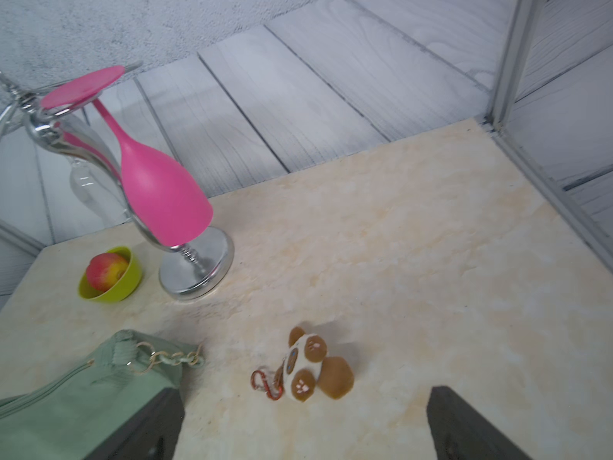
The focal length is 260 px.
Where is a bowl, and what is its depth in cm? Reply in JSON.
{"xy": [121, 289], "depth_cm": 47.0}
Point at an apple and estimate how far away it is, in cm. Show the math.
Pixel: (106, 269)
Opposite edges: (93, 257), (117, 281)
Apparent size = sqrt((117 - 93)^2 + (281 - 257)^2) = 34 px
Physical size ≈ 5.8 cm
Distance from the camera = focal length * physical size / apparent size = 260 * 5.8 / 34 = 44.4 cm
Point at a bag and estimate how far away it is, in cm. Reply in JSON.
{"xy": [52, 423], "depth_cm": 30.5}
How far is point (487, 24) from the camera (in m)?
0.399
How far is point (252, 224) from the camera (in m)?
0.502
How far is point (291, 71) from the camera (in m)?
0.466
